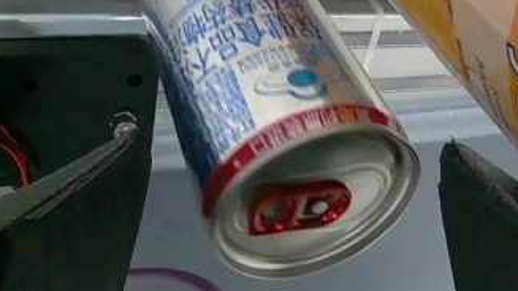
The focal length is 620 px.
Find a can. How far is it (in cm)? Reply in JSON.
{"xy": [304, 165], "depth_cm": 12.8}
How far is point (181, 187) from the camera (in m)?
0.318
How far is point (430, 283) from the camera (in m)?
0.507
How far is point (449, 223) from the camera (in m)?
0.139
